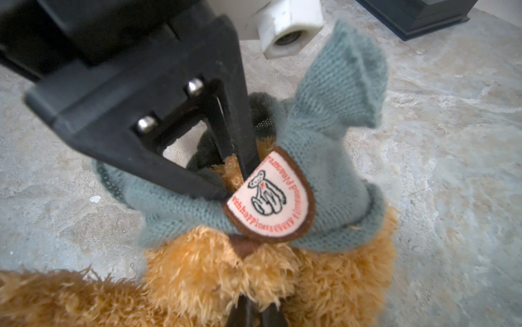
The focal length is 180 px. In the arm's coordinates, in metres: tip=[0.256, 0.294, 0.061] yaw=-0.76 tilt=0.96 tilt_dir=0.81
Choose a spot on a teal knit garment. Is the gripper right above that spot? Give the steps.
Teal knit garment: at (338, 100)
Going straight down, the gripper lands at: (250, 281)
Offset right in the picture ≈ 0.033 m
Offset up in the picture ≈ 0.054 m
Picture right, in the arm's axes = (cos(yaw), sin(yaw)) = (cos(-0.76), sin(-0.76)) = (0.725, -0.689)
Picture up, in the arm's axes = (-sin(yaw), cos(yaw)) = (0.689, 0.725)
Move = offset right · picture right + offset up · picture up = 0.033 · (0.725, -0.689) + 0.054 · (0.689, 0.725) = (0.061, 0.016) m
Target = tip + move = (0.256, 0.294) + (0.061, 0.016) = (0.317, 0.310) m
Length of the move = √(0.061² + 0.016²) = 0.063 m
Lined up (within 0.02 m)? 0.063 ≥ 0.02, so no
